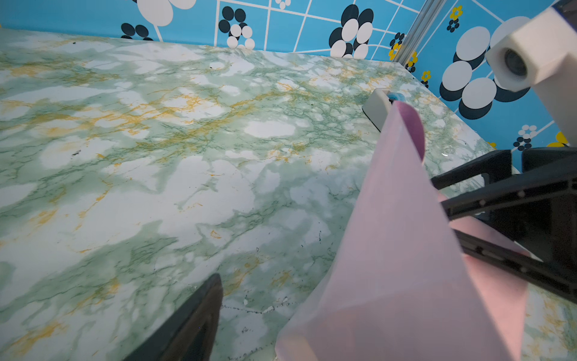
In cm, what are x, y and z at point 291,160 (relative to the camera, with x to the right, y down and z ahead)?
(-1.3, -1.0, 30.0)

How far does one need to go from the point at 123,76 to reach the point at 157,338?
0.378 metres

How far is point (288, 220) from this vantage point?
0.243 metres

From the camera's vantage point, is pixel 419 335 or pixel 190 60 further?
pixel 190 60

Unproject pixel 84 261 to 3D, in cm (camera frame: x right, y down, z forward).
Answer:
(-18.3, 7.4, 17.0)

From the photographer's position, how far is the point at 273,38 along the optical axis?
507mm

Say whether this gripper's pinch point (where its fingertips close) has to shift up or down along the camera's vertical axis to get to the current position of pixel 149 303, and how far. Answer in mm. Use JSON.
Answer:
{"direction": "down", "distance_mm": 53}

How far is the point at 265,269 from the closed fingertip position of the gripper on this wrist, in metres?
0.125

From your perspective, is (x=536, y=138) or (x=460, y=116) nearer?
(x=536, y=138)

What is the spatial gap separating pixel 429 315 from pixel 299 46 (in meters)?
0.603

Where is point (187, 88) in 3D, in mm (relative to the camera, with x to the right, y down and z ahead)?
(-186, -121, 329)

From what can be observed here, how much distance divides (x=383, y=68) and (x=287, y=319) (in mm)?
657

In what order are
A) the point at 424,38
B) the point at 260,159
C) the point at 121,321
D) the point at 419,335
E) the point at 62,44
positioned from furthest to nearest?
the point at 424,38, the point at 62,44, the point at 260,159, the point at 121,321, the point at 419,335

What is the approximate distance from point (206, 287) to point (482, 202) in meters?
0.143

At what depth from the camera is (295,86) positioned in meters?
0.423

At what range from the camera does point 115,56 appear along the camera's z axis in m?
0.326

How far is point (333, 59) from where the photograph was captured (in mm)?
556

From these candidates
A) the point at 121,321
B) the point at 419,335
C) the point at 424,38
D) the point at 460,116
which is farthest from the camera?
the point at 424,38

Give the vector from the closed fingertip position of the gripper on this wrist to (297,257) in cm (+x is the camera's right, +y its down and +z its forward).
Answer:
(-0.3, 4.0, 12.6)

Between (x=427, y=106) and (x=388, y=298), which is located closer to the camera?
(x=388, y=298)

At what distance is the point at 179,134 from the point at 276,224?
175 millimetres

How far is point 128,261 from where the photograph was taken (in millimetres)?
179

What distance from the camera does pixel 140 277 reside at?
174 millimetres

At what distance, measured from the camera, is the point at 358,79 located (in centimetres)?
52.1

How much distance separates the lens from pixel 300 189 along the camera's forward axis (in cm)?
27.5

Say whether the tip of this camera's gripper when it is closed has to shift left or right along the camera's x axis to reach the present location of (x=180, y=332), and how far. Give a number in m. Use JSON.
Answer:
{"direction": "left", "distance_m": 0.038}

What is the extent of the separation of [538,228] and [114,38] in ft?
1.933
